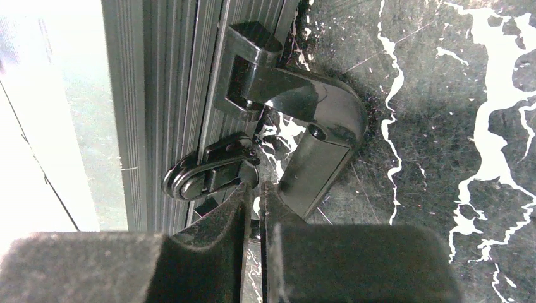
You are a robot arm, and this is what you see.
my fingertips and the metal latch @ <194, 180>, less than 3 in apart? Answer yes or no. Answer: yes
